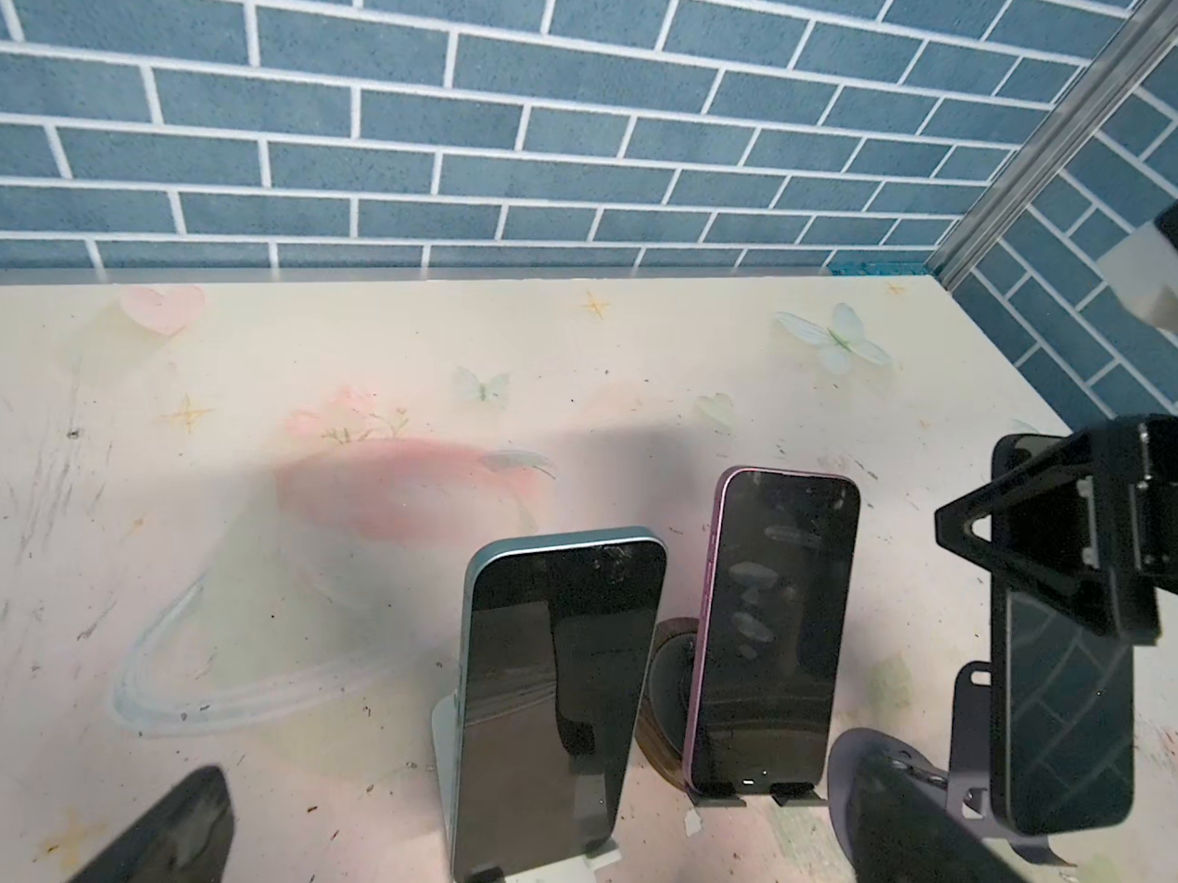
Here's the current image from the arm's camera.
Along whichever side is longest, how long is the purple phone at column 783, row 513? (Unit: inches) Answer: 5.7
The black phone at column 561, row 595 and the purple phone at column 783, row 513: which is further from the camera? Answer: purple phone
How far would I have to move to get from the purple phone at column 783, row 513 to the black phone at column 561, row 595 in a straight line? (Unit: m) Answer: 0.132
